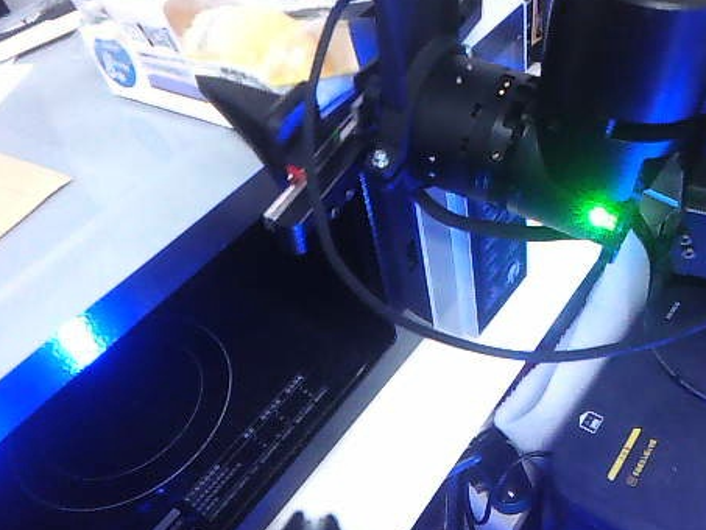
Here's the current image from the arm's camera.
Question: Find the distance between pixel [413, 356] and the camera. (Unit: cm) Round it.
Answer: 55

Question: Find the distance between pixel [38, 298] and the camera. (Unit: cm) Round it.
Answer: 30

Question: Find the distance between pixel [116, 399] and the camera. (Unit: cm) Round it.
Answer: 53

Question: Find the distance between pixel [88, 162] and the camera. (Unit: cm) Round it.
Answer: 35

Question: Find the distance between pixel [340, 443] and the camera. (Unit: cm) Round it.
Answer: 51

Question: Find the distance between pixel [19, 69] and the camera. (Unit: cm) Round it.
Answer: 43

